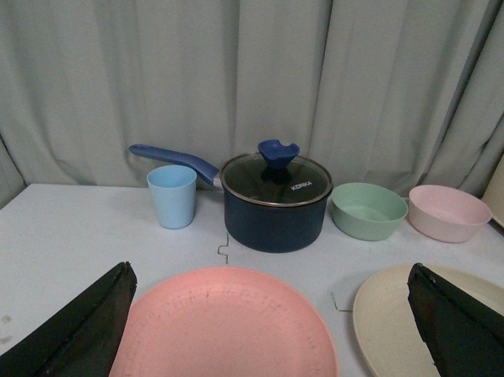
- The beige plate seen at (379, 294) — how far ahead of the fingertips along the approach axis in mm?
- 221 millimetres
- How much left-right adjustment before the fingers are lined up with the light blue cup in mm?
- left by 103 millimetres
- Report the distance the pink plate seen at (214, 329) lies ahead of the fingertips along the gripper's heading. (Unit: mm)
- 177 millimetres
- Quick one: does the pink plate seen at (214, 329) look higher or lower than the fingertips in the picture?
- lower
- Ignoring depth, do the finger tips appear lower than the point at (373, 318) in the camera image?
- no
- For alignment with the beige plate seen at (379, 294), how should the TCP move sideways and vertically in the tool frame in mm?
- right by 173 millimetres, down by 247 millimetres
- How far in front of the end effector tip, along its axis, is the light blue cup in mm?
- 360 millimetres
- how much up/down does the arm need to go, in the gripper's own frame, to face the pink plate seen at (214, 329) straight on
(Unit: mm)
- down by 254 millimetres
